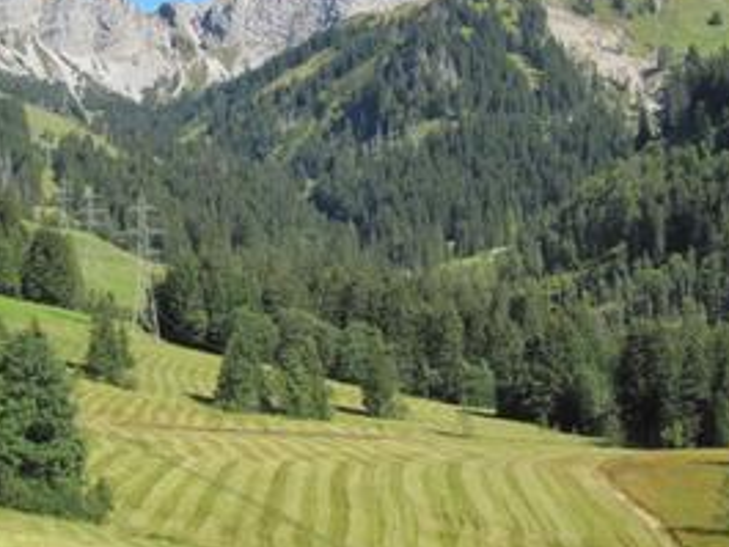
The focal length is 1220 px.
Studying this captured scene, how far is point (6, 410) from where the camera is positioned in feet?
252

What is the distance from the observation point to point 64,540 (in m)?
55.0

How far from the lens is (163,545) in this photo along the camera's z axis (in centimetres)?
6721

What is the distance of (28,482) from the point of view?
76.0 meters

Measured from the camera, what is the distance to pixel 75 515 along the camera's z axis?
76462 mm

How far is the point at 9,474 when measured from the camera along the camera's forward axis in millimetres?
75861
